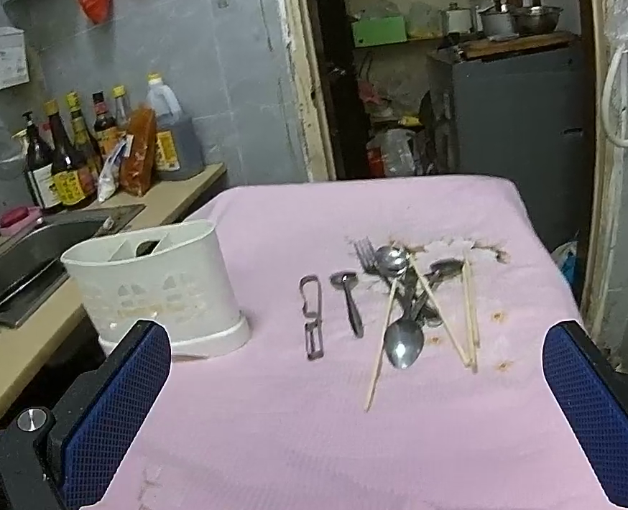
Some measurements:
Where along the depth axis is the point at (141, 190), counting from the camera? Use mm.
949 millimetres
Need to know the nearer one: the point at (248, 107) or the point at (379, 278).
the point at (379, 278)
the depth at the point at (333, 205)? Use mm.
692 millimetres
Could you figure out which of the point at (351, 471) and the point at (419, 397) is farther away?
the point at (419, 397)
distance camera the point at (439, 481)
Use mm.
272 millimetres
What distance is there between the point at (419, 397) and the point at (141, 190)? Use mm.
812 millimetres
Please compute the straight-line distance between the point at (248, 107) and the point at (333, 205). Use mm.
426 millimetres
